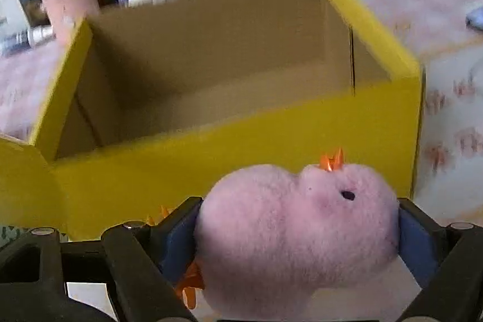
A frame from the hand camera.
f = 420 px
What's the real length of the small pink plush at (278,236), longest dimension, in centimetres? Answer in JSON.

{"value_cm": 5.9}

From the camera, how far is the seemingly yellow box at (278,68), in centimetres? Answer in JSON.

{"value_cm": 45.3}

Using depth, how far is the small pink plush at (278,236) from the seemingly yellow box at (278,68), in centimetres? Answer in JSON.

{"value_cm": 35.1}

